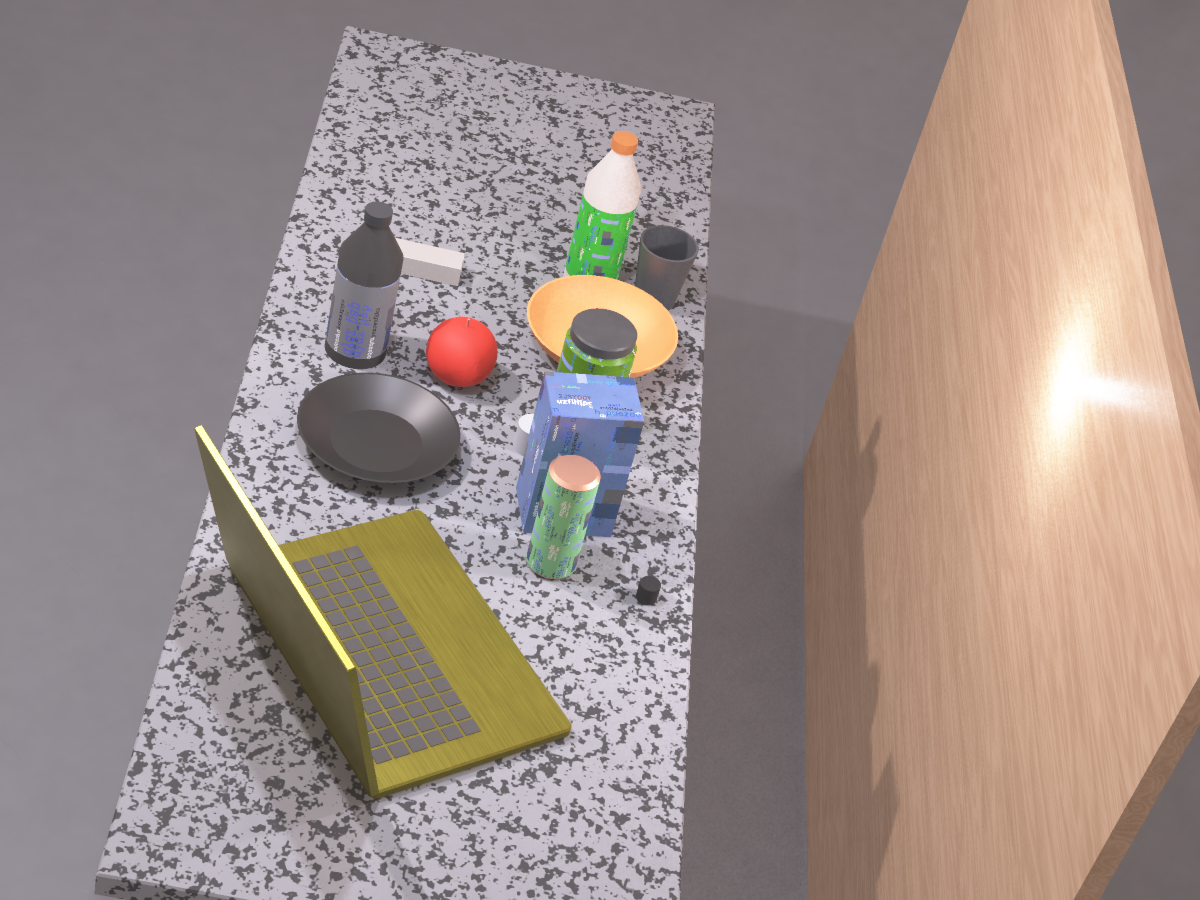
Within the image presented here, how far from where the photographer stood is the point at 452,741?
2101 millimetres

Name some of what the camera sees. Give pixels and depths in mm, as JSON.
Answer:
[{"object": "cap", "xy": [648, 590], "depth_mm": 2293}]

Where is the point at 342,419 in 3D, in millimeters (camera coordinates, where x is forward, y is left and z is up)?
(2419, 279, 33)

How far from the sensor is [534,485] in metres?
2.307

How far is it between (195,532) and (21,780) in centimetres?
49.7

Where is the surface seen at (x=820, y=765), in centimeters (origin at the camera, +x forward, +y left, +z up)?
(293.1, -29.0, -41.5)

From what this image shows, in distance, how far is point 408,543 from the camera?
228.6 cm

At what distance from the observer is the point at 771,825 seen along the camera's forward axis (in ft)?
9.618

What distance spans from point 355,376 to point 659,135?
0.718m

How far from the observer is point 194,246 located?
3.590m

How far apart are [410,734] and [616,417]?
0.394m

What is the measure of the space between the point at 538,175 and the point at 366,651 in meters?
0.889

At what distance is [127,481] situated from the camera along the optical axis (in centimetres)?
316.2

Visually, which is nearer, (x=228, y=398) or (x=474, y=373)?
(x=474, y=373)

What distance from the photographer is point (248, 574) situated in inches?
84.20

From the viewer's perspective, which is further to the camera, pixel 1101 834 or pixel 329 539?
pixel 329 539

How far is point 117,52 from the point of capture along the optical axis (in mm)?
3955

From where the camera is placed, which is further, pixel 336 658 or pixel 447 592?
pixel 447 592
